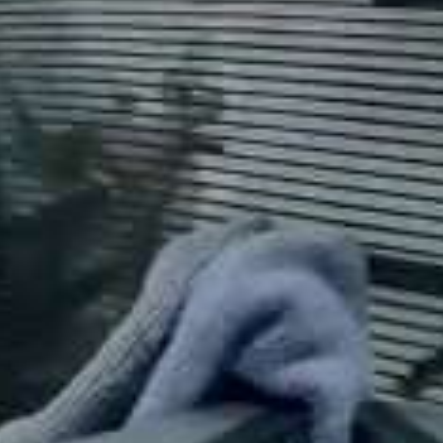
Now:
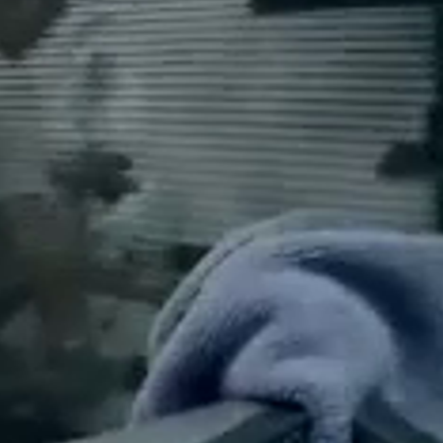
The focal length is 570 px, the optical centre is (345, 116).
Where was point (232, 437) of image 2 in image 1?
on the gripper
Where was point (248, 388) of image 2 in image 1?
on the gripper
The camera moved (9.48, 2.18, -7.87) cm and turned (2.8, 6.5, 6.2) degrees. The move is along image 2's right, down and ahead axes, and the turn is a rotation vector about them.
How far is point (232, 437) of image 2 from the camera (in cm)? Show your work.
Same point in image 1: it moves with the camera, so can't triangulate
Depth by eye ≈ 8.7 cm
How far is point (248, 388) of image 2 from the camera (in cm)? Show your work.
Same point in image 1: it moves with the camera, so can't triangulate
Depth by eye ≈ 10.0 cm
